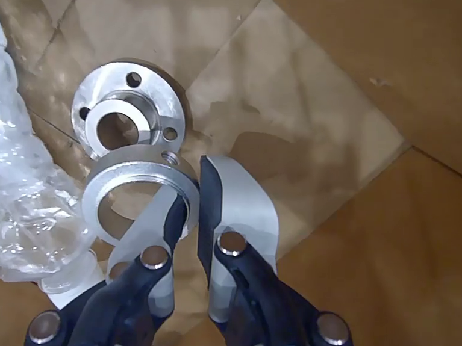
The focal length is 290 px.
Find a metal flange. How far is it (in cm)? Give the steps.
Position in the image: (123, 104)
Edges: (72, 113), (180, 103)
Span in pixels = √((180 − 72)² + (113 − 103)²) = 108 px
True span ≈ 5.4 cm
Depth = focal length × true span ÷ span in pixels = 290 × 5.4 ÷ 108 = 14.5 cm
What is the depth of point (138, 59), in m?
0.136
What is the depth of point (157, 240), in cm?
9.4
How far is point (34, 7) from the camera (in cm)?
12.5
